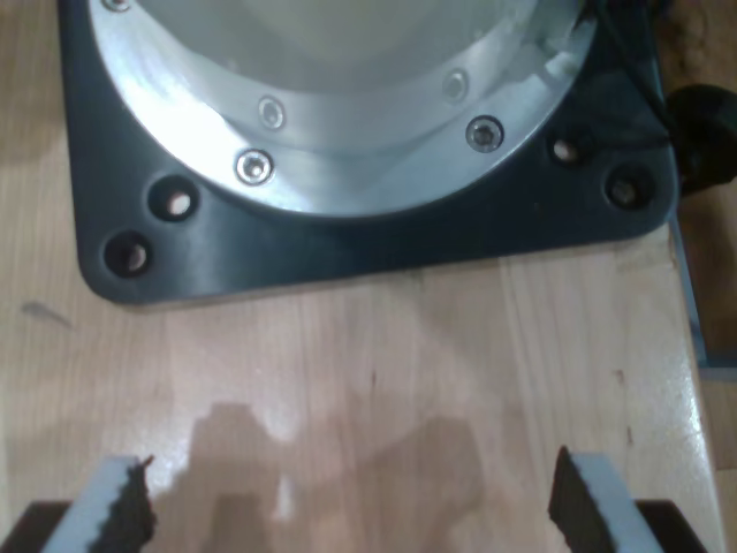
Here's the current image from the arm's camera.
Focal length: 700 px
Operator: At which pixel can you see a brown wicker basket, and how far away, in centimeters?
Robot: brown wicker basket not visible
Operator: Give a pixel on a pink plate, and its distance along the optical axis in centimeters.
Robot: pink plate not found
